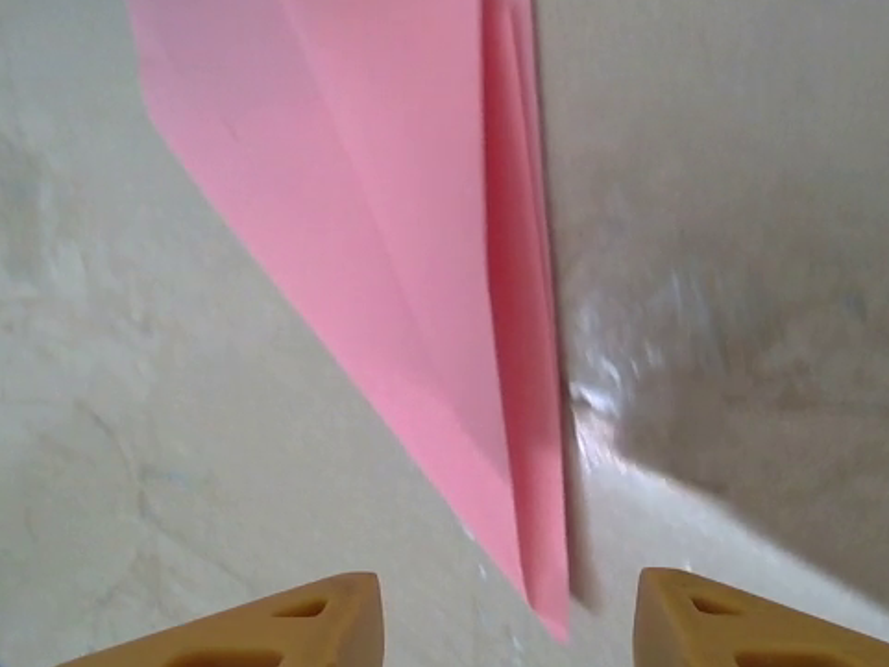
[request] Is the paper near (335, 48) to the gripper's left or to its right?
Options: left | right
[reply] left
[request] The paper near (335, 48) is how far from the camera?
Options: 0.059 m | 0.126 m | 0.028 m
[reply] 0.126 m
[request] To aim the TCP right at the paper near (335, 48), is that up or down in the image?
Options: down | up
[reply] up
